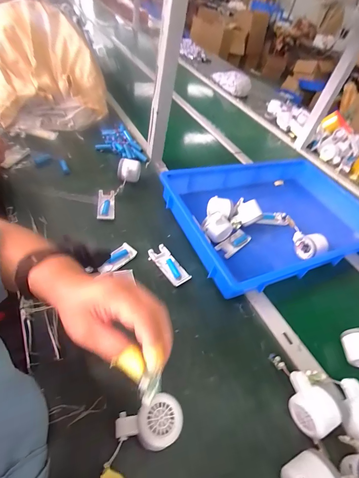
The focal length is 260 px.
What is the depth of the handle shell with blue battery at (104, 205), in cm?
63.6
